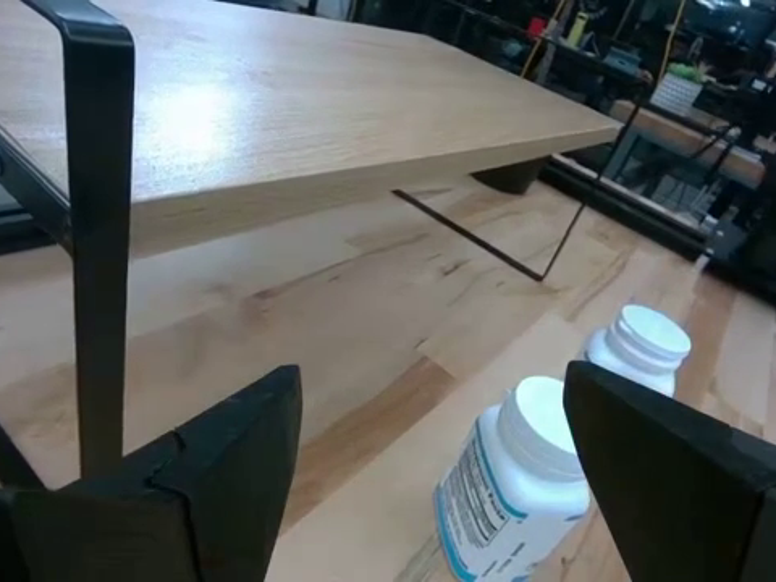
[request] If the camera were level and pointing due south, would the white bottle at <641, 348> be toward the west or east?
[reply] West.
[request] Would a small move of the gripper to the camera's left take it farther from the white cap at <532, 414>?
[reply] Yes.
